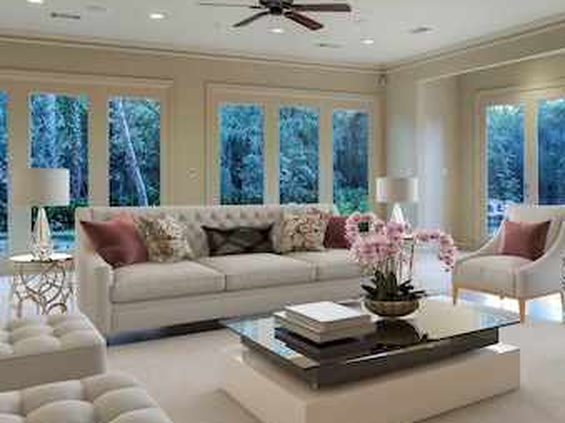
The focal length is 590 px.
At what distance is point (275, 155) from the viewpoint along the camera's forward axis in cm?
892

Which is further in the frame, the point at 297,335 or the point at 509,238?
the point at 509,238

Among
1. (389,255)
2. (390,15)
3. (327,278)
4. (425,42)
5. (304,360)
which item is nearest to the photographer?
(304,360)

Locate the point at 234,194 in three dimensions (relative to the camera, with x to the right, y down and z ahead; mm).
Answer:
(-690, -267, 8711)

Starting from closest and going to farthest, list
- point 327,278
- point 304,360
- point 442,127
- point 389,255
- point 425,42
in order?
point 304,360, point 389,255, point 327,278, point 425,42, point 442,127

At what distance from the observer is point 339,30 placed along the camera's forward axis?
23.5ft

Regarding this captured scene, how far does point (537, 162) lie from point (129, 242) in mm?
6086

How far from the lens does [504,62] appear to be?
280 inches

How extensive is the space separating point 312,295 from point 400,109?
5041 mm

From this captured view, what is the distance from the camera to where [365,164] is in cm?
959

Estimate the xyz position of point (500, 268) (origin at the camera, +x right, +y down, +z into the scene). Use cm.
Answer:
(179, 47, 472)

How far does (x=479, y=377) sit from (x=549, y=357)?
97 cm

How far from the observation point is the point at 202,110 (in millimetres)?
8357

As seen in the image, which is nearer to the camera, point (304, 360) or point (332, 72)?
point (304, 360)

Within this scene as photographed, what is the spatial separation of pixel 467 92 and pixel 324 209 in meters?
4.64

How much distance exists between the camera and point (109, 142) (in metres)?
7.98

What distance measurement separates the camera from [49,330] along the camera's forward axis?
303 cm

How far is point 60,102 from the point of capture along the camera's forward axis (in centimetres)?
774

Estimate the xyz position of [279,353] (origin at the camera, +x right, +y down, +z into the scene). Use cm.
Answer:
(-1, 68, 288)

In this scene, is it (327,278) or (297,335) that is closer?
(297,335)

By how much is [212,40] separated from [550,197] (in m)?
5.19

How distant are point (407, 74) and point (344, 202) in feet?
7.47

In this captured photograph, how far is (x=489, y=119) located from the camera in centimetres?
894
